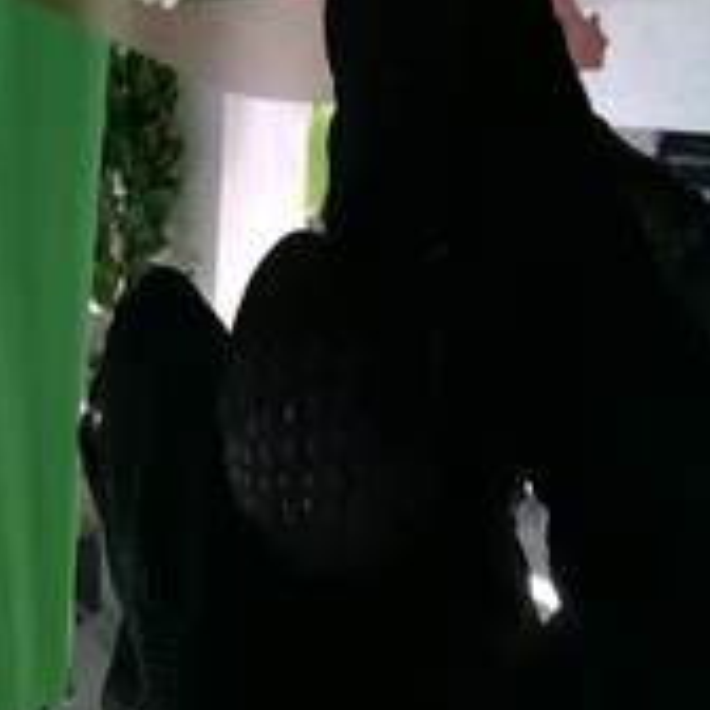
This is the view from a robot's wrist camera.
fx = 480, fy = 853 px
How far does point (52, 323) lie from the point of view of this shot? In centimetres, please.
About 119.4 centimetres from the camera.

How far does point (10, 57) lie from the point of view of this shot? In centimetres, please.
About 106.5 centimetres from the camera.

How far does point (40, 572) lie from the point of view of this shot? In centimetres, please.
About 117.8 centimetres from the camera.

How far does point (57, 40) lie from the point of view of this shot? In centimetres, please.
About 115.5 centimetres from the camera.

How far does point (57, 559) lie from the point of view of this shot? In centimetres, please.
About 121.1 centimetres from the camera.

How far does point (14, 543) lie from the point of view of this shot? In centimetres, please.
About 113.2 centimetres from the camera.

